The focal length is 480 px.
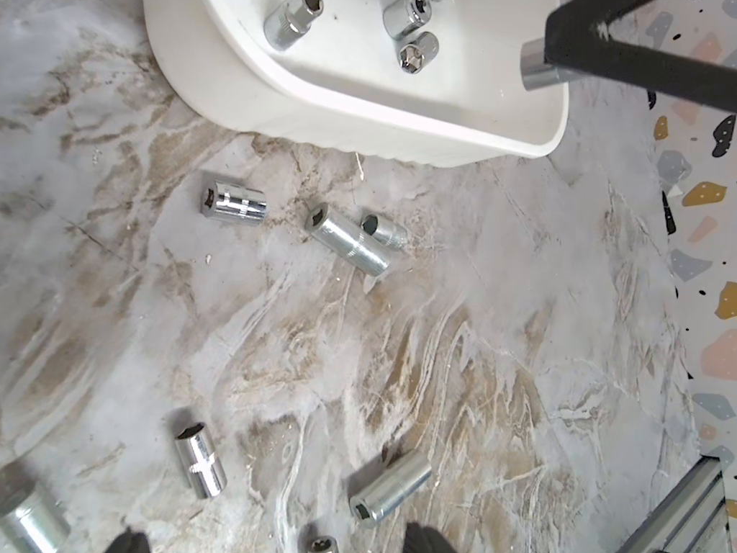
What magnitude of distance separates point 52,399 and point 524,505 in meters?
0.315

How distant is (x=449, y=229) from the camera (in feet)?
1.067

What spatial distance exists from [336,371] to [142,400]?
100 mm

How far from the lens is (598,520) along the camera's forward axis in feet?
1.427

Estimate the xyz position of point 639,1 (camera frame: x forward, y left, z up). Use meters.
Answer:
(0.165, -0.079, 0.078)

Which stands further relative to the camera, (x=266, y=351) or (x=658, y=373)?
(x=658, y=373)

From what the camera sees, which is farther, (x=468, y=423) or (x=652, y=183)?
(x=652, y=183)

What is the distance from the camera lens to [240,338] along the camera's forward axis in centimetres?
20.7

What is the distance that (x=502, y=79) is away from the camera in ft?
1.070

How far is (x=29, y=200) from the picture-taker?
0.493ft

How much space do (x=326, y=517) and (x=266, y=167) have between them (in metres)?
0.159

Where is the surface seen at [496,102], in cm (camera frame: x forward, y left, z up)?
(32.7, -7.7, 10.2)

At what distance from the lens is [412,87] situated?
0.307 m

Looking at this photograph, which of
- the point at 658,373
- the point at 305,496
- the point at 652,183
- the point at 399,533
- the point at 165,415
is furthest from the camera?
the point at 652,183

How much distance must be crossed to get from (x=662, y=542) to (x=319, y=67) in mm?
515

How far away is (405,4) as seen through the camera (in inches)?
11.19

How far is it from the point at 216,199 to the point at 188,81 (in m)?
0.044

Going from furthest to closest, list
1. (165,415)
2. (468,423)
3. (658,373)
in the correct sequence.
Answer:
(658,373), (468,423), (165,415)

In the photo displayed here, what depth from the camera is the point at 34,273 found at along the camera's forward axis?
0.149 m

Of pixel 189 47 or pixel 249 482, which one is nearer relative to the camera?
pixel 189 47

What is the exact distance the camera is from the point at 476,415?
327 mm

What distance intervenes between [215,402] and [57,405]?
62 millimetres

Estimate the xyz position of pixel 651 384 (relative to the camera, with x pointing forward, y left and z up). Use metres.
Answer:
(0.549, -0.276, -0.102)
